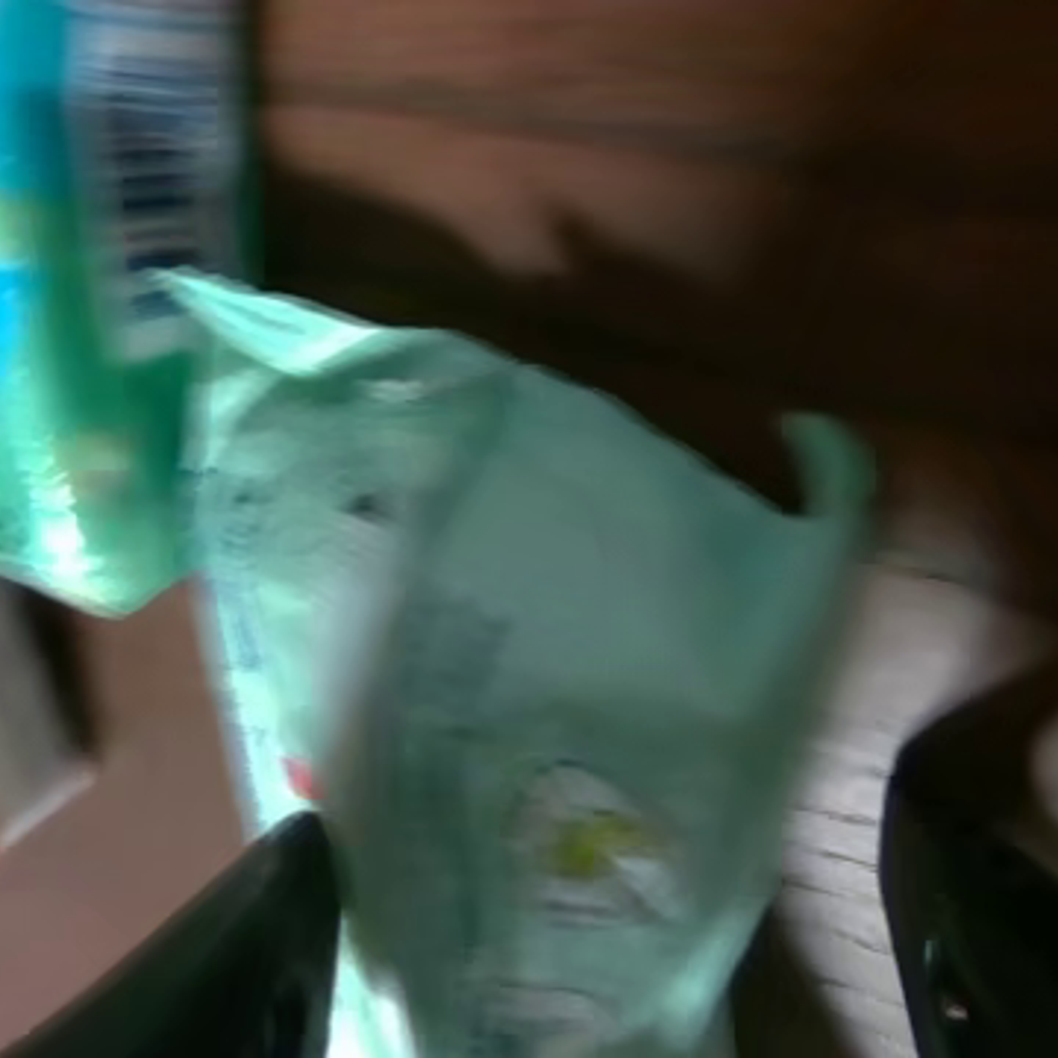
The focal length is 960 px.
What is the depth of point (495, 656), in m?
0.079
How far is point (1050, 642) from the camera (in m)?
0.085
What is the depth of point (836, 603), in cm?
8.9
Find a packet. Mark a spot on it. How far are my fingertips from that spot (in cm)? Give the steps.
Where the fingertips would meet: pixel (583, 875), depth ≈ 9.5 cm
Packet: pixel (524, 615), depth ≈ 7.9 cm
Ahead = object depth - fingertip depth = 7.9 - 9.5 = -1.6 cm
Right of the fingertips ≈ -0.5 cm
Down from the fingertips ≈ -2.7 cm
Straight-line distance = √(ahead² + right² + down²) = √((-1.6)² + (-0.5)² + (-2.7)²) = 3.2 cm
